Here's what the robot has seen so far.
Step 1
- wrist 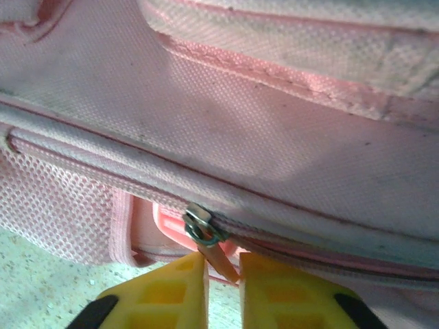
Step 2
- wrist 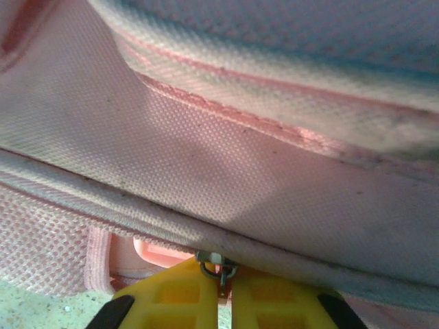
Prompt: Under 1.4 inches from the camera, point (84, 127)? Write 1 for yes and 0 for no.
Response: 0

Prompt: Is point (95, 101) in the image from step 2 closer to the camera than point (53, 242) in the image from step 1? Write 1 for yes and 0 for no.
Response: 1

